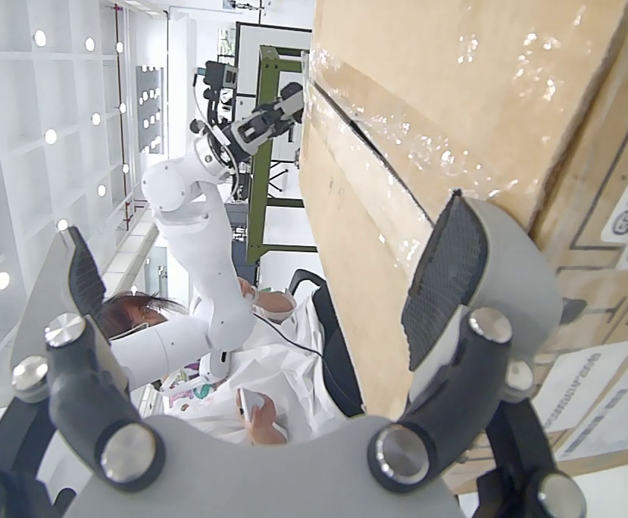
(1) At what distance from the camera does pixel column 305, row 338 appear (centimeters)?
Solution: around 95.0 centimeters
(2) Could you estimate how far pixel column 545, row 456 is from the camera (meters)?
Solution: around 0.077 meters
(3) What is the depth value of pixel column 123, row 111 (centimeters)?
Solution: around 663.9 centimeters
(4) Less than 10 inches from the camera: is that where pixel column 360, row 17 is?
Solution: yes
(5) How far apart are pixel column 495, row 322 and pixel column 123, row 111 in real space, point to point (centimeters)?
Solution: around 819.3 centimeters
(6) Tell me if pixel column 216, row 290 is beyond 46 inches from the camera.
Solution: no
